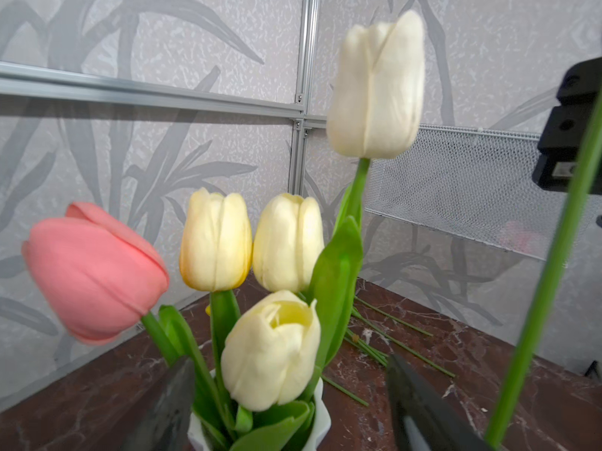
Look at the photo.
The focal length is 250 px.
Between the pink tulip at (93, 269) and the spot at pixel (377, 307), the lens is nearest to the pink tulip at (93, 269).
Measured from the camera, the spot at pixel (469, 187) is 521 mm away.
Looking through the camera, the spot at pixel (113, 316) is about 83 mm away.
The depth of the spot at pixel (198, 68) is 469 mm.
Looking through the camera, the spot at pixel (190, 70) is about 458 mm away.
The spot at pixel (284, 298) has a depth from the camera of 90 mm.
